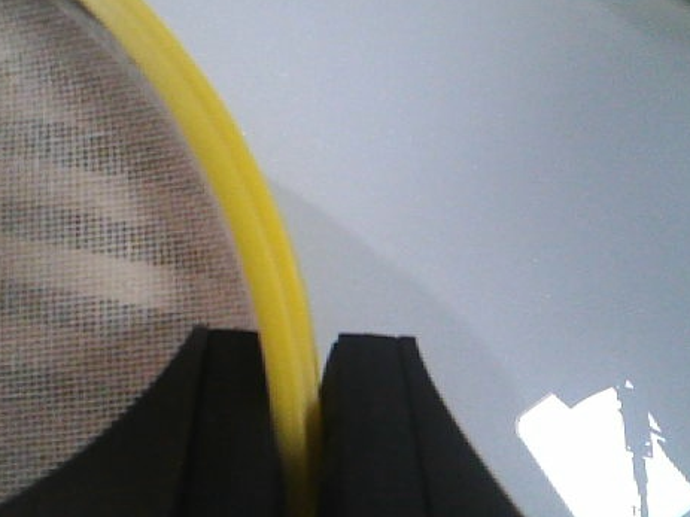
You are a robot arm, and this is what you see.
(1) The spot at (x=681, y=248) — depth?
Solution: 259 mm.
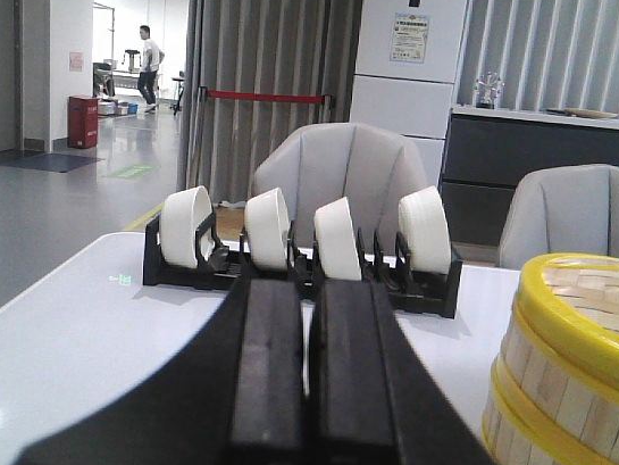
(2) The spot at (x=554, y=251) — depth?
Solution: 1065 mm.
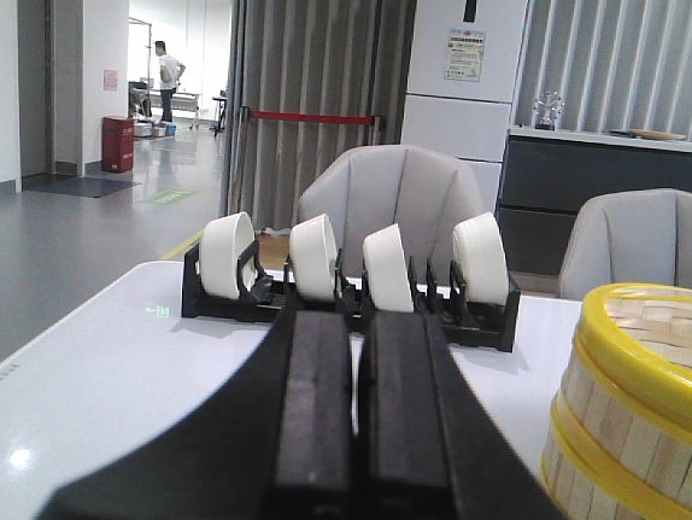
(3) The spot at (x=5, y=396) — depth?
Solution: 520 mm.
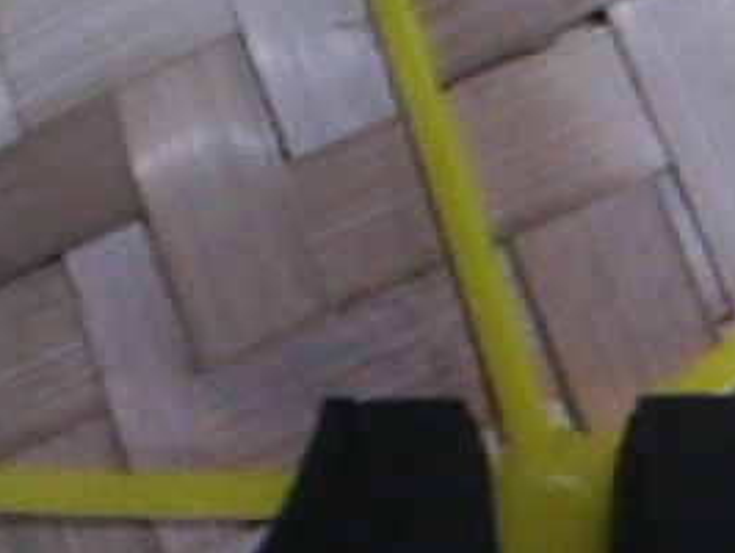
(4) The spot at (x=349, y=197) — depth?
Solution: 135 mm.
